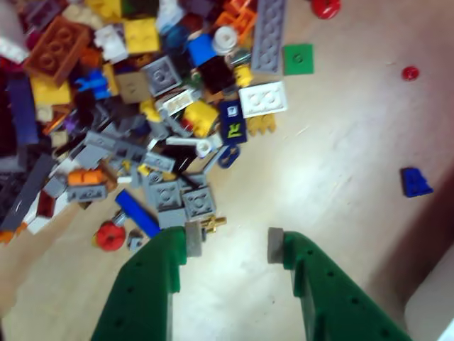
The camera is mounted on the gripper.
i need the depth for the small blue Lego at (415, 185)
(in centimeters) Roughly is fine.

15 cm from the camera.

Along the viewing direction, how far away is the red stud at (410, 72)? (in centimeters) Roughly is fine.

Roughly 14 cm from the viewpoint.

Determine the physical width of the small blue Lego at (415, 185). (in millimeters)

It's about 14 mm across.

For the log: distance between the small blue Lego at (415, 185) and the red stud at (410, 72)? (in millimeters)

Just about 65 mm.

